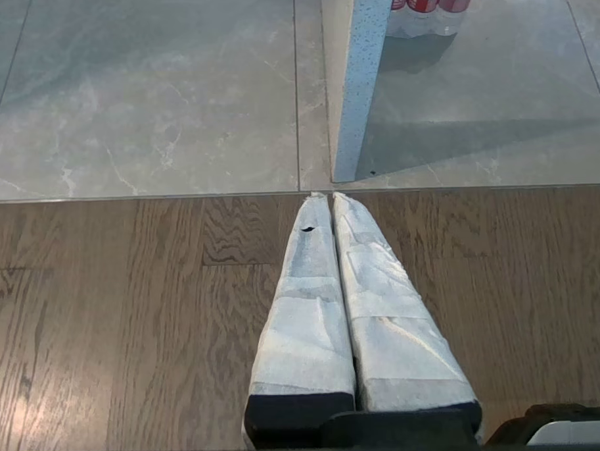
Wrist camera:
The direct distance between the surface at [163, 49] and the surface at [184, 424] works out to 75cm.
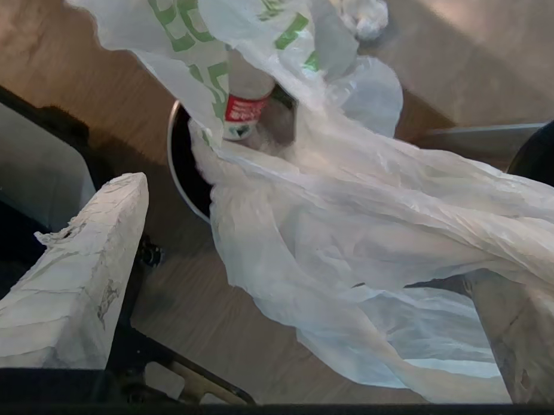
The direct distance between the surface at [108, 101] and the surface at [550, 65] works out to 84cm.
